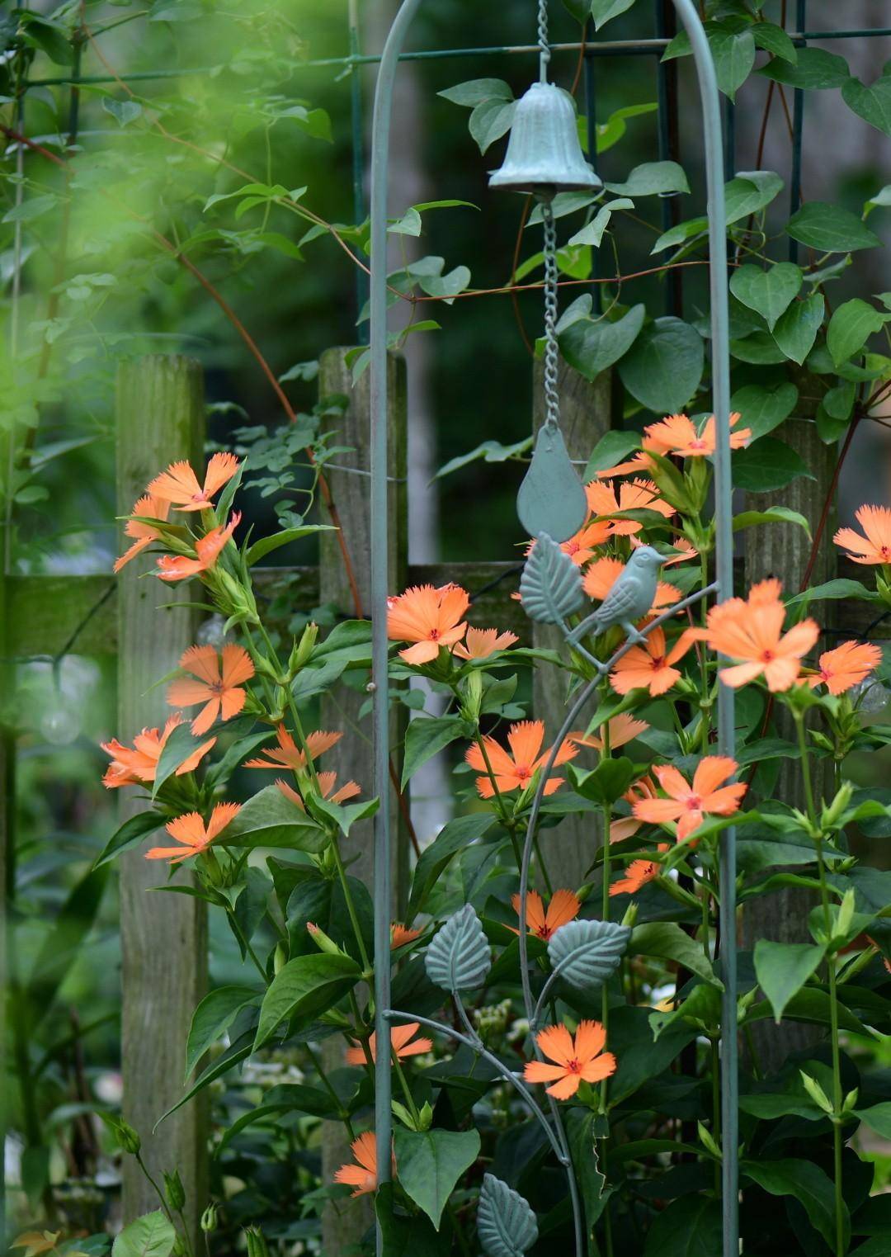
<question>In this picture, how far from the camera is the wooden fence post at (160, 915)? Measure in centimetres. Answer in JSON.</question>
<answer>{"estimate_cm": 143.2}</answer>
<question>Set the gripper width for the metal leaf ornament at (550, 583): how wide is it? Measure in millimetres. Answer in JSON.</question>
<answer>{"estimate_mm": 31}</answer>
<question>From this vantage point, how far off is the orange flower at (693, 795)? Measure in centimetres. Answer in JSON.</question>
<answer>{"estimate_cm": 101.1}</answer>
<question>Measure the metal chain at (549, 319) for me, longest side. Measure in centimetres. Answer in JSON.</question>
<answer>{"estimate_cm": 11.8}</answer>
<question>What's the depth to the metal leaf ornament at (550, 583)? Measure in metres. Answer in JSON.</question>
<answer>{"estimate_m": 1.046}</answer>
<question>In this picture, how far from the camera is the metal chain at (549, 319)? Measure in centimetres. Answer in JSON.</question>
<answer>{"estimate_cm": 105.6}</answer>
